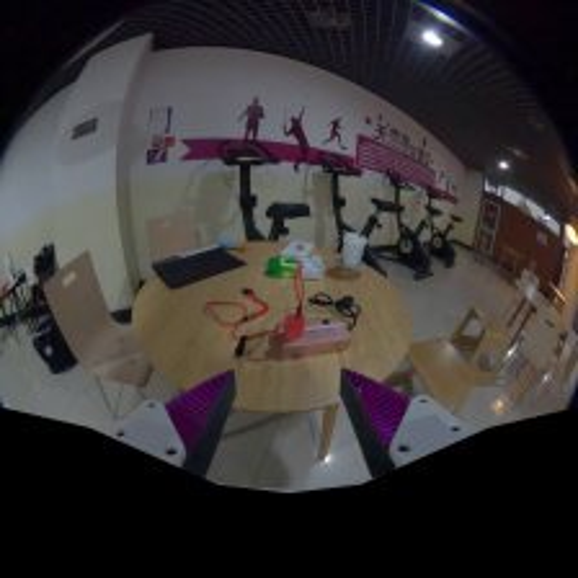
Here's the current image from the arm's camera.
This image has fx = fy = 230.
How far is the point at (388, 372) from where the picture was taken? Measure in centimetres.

Somewhere near 42.5 cm.

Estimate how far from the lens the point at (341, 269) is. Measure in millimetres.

Somewhere near 856 mm.

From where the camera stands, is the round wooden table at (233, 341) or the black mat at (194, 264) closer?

It looks like the round wooden table is nearer.

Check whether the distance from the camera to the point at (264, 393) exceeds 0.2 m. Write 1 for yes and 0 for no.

1

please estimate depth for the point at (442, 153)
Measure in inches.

It's 138.5 in away.

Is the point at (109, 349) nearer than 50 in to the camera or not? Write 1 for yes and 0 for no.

1

